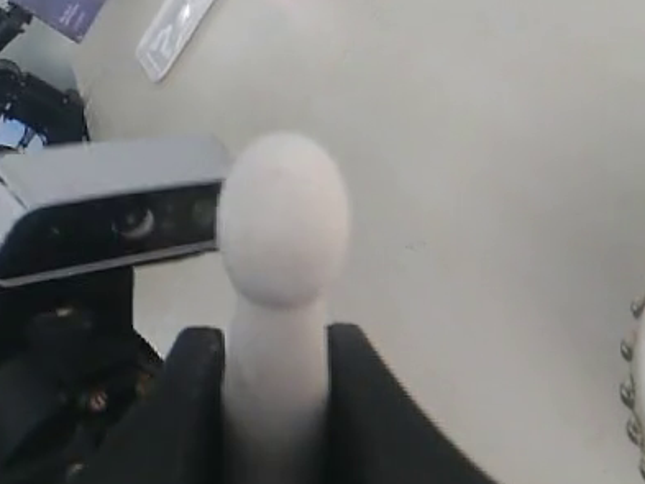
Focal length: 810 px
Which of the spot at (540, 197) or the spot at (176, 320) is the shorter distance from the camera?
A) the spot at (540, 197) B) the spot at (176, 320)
A
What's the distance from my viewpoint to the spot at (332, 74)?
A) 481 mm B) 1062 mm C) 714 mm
C
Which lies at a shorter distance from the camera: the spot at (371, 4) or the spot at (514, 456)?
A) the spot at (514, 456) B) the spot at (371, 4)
A
